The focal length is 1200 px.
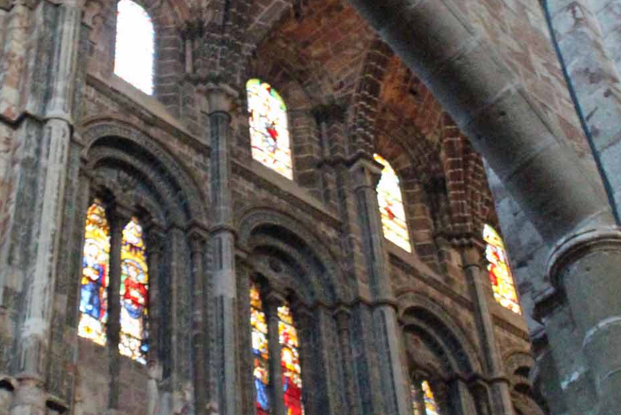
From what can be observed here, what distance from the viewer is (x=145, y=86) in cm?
1288

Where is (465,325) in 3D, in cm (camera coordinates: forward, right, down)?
(1394, 177, 133)

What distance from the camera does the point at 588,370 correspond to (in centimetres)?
449

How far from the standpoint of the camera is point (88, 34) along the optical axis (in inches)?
470

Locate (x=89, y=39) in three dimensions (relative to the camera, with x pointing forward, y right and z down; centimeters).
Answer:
(1195, -224, -170)

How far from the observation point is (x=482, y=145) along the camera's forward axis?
4.87m

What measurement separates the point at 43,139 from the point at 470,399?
18.6 ft

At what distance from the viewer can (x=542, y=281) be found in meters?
4.96

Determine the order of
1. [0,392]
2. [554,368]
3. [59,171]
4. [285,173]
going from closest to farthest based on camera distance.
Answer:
[554,368] < [0,392] < [59,171] < [285,173]

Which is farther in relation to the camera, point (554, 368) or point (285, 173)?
point (285, 173)

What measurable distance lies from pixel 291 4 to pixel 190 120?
266 centimetres

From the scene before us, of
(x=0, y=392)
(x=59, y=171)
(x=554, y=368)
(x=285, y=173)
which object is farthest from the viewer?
(x=285, y=173)

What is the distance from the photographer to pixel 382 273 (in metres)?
12.8

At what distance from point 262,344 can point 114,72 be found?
10.6 feet

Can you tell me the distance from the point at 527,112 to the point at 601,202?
1.50 ft

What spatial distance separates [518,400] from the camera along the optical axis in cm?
1389

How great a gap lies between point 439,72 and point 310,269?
7.80 meters

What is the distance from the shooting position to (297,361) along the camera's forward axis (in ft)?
39.3

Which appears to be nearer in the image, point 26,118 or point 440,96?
point 440,96

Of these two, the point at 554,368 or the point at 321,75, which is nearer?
the point at 554,368

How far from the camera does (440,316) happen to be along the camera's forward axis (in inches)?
539

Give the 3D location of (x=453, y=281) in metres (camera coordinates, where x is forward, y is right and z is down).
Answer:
(14.46, 1.70, 0.87)

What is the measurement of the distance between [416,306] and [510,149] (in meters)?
8.80
